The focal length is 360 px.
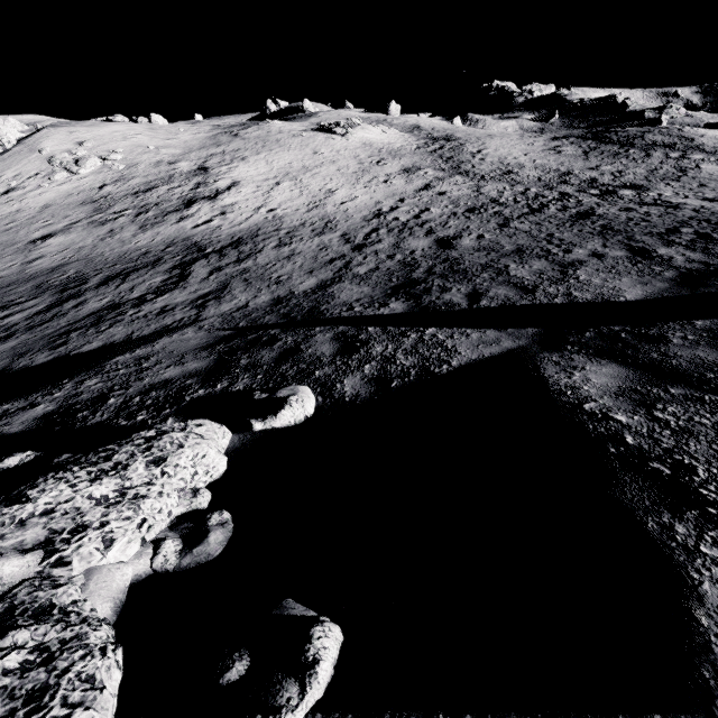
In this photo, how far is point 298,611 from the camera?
1.67 metres

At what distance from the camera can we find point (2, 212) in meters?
20.9

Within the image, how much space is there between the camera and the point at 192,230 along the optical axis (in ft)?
56.8

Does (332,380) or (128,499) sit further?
(332,380)

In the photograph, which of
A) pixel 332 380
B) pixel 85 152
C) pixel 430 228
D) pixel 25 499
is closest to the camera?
pixel 25 499

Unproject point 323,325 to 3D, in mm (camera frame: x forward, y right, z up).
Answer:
(7023, -691, 647)

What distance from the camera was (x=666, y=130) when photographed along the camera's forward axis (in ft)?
105

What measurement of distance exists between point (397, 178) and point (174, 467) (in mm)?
25908

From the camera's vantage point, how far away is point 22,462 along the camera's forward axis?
297 centimetres

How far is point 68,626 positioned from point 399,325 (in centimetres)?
567

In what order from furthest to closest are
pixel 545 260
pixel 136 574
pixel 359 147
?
pixel 359 147
pixel 545 260
pixel 136 574

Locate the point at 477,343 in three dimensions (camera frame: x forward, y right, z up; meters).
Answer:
(5.54, 1.82, 0.23)

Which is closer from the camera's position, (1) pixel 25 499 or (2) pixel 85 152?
(1) pixel 25 499

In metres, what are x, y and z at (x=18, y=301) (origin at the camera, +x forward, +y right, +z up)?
(11.99, -11.37, 1.93)

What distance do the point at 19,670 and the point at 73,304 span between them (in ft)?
42.4

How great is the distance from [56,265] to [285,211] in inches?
412

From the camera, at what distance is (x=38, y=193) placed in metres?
22.8

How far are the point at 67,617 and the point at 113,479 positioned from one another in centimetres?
110

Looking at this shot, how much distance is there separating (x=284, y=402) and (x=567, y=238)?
1099 centimetres

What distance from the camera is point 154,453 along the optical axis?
2979 mm

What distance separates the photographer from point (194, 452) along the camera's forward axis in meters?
3.08

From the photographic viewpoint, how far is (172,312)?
9.76 m

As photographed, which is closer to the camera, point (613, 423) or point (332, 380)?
point (613, 423)
